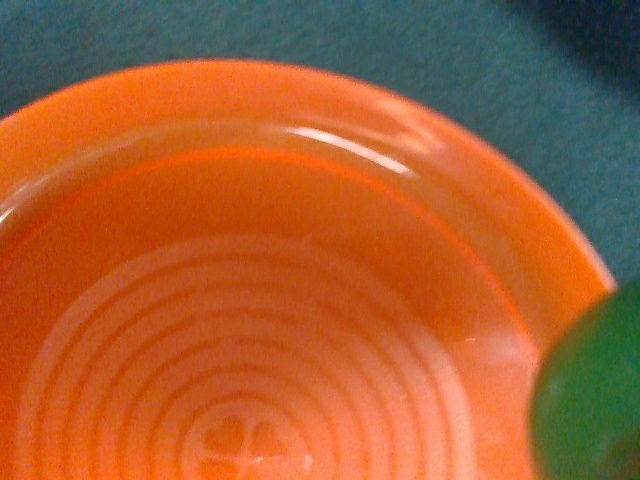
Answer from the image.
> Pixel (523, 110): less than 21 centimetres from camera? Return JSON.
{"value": true}
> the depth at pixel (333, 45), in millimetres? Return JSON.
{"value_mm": 149}
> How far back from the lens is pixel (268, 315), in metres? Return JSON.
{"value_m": 0.148}
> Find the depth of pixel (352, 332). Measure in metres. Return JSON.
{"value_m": 0.148}
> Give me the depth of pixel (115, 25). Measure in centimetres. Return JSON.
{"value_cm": 14.9}
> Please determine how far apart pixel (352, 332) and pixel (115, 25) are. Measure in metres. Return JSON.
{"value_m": 0.094}
